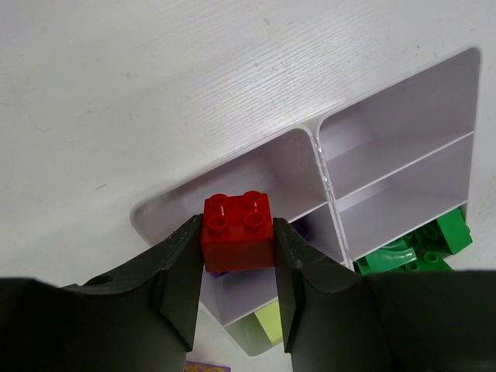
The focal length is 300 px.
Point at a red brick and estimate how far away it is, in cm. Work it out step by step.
Pixel: (237, 231)
Edge pixels: (233, 196), (240, 270)
Span in pixels = sqrt((240 - 233)**2 + (270 - 196)**2) = 74 px
Physical span ~ 3.4 cm
Depth = focal length * physical span / span in pixels = 300 * 3.4 / 74 = 13.8 cm
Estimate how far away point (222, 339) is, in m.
0.295
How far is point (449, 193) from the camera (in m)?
0.217
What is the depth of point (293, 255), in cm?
9.4
